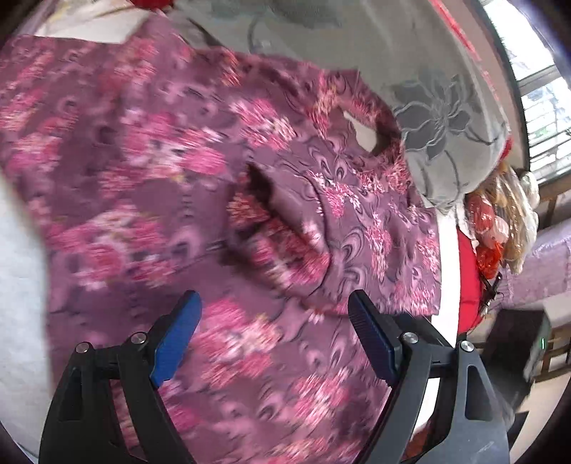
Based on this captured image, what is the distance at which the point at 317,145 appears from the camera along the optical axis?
0.195 meters

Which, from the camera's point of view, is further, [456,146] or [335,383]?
[456,146]

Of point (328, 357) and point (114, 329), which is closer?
point (114, 329)

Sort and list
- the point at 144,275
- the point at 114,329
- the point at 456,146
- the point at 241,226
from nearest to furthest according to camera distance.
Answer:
the point at 114,329 → the point at 144,275 → the point at 241,226 → the point at 456,146

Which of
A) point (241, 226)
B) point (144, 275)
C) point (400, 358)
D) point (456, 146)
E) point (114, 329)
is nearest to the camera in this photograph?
point (400, 358)

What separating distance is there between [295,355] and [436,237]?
13.90 inches

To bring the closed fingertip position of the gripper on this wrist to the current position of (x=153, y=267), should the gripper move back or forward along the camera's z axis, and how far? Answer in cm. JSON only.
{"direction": "back", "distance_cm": 2.4}

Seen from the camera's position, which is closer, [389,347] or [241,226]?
[389,347]

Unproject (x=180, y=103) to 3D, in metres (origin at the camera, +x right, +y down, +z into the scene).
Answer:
(-0.071, -0.097, 0.129)

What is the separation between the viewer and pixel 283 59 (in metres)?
0.165

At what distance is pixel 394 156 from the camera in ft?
0.837

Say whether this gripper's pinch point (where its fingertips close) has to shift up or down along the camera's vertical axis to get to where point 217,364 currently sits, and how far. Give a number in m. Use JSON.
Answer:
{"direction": "down", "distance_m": 0.042}

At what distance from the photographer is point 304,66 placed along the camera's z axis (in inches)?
6.79

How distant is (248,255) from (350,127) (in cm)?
18.4

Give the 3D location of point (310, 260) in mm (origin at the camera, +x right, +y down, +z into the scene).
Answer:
(24, 18, 157)

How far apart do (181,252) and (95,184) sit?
0.223 ft

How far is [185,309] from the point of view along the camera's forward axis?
0.089 meters

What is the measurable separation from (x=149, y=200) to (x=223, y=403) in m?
0.131

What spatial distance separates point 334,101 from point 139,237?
0.215 metres

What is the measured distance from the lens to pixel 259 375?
0.398 ft

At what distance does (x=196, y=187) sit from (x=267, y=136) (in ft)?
0.251

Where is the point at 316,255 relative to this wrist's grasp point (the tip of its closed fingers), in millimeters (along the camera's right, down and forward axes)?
(29, -20, 30)

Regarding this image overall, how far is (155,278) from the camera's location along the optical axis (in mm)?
106

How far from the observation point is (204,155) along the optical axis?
0.135 meters

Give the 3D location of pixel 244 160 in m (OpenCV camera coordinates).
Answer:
(-0.024, -0.054, 0.152)

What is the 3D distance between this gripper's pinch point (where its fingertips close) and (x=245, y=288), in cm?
2.0

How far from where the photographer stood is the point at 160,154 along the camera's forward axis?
4.64 inches
